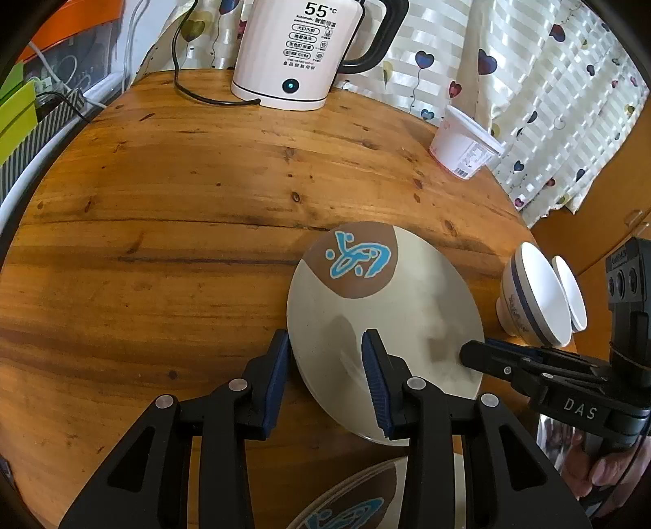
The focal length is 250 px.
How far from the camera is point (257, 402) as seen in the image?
2.81 inches

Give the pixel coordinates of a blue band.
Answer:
(533, 301)

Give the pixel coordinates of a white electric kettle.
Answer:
[297,53]

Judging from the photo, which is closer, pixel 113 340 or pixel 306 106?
pixel 113 340

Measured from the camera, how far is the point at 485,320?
0.201 meters

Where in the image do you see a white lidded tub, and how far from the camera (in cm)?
(464,143), 28.9 cm

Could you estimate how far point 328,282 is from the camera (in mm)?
145

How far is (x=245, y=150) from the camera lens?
20.5 cm

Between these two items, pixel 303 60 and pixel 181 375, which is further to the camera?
pixel 303 60

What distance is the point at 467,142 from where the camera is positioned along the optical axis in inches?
11.22

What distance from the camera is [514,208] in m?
0.407

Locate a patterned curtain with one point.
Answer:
(549, 102)

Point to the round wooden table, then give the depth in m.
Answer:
[183, 228], 0.147 m

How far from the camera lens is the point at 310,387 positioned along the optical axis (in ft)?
0.356

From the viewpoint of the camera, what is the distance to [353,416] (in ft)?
0.356

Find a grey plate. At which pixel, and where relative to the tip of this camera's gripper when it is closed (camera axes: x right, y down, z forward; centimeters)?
[391, 309], offset (4.4, -1.1, 2.8)

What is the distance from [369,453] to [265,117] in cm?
33.1

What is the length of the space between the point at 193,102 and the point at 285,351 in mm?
315

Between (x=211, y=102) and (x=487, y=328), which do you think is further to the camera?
(x=211, y=102)

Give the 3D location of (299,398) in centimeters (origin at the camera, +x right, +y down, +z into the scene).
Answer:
(-1.3, 6.7, 12.2)

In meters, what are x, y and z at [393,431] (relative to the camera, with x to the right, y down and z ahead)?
(0.021, 0.049, 0.063)

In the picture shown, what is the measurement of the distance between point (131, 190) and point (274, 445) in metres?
0.203

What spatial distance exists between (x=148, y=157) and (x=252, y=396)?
217 millimetres
